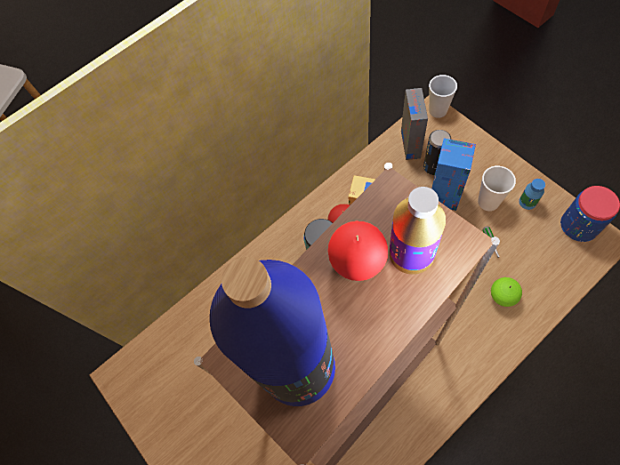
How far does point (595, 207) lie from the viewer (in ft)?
3.758

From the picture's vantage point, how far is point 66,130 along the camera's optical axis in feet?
3.382

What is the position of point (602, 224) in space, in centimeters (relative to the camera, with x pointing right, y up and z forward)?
(64.5, 1.8, 115.5)

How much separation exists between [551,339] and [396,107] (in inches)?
44.09

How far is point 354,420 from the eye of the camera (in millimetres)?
856

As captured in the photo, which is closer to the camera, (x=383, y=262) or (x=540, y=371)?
(x=383, y=262)

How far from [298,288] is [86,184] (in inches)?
36.91

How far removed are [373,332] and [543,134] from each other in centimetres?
183.2

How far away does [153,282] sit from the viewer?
1658 millimetres

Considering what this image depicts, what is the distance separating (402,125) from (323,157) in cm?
53.2

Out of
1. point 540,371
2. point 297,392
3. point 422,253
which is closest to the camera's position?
point 297,392

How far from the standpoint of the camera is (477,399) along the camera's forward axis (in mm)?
1124

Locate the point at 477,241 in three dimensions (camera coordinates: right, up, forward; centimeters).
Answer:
(21.2, -1.1, 66.3)

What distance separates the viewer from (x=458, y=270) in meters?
0.650

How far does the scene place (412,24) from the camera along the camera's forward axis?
96.85 inches

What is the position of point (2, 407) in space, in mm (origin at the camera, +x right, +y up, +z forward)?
(-1104, -628, 1879)

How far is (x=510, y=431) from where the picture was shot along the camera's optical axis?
1.699 metres

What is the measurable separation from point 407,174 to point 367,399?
0.676 meters

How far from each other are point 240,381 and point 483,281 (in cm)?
78.5

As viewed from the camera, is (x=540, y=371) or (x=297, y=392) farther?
(x=540, y=371)

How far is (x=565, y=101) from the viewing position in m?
2.202

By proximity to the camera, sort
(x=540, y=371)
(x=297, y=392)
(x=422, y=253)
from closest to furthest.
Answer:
(x=297, y=392) < (x=422, y=253) < (x=540, y=371)
